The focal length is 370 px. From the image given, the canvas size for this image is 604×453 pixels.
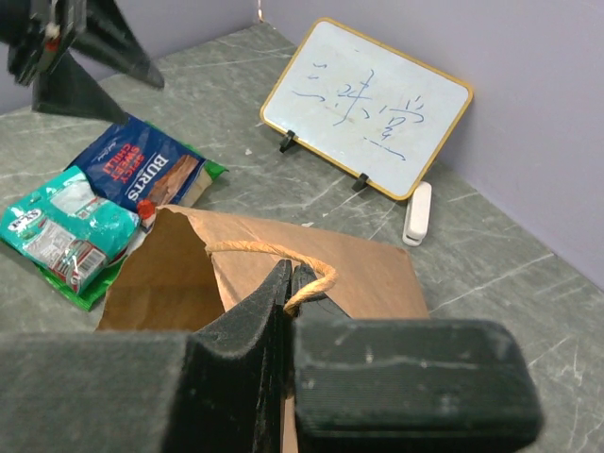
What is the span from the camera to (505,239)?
1.942 feet

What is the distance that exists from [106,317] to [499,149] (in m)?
0.58

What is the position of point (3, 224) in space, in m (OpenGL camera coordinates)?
(-0.413, 0.000, -0.495)

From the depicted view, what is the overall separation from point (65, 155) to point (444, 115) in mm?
619

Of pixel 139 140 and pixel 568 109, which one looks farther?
pixel 139 140

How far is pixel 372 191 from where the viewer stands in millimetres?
621

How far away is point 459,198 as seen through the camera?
0.63 metres

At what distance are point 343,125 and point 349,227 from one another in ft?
0.57

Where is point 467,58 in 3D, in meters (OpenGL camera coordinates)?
(0.237, 0.247, -0.550)

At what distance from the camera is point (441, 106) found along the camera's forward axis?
0.58m

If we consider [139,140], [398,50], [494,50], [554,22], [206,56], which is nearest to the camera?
[554,22]

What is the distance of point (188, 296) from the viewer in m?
0.36

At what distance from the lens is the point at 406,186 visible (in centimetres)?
58.3

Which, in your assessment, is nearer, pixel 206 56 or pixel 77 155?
pixel 77 155

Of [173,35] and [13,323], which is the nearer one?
[13,323]

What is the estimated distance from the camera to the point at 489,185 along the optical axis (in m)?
0.62

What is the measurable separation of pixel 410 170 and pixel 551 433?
390 millimetres

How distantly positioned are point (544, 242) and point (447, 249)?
167 millimetres

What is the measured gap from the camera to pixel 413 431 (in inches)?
1.51

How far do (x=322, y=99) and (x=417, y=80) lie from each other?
157 mm

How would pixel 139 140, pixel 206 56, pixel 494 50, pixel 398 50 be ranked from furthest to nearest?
pixel 206 56
pixel 398 50
pixel 139 140
pixel 494 50

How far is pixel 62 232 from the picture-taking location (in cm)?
48.9

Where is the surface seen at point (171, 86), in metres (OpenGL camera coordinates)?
(-0.269, 0.269, -0.721)
